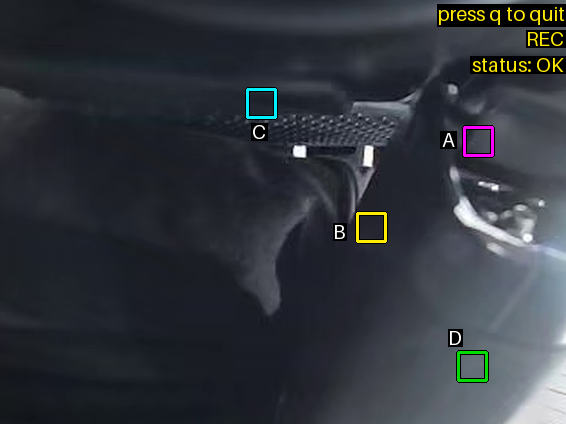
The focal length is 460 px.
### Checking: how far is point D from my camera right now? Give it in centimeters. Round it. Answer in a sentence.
Point D sits 7 centimetres from the camera.

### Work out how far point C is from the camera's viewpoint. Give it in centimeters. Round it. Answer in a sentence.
In this image, the depth of point C is roughly 7 centimetres.

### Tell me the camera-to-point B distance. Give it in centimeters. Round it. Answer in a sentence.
Point B appears at a camera distance of 8 centimetres.

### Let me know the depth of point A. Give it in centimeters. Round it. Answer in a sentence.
From where the picture was taken, point A is about 6 centimetres away.

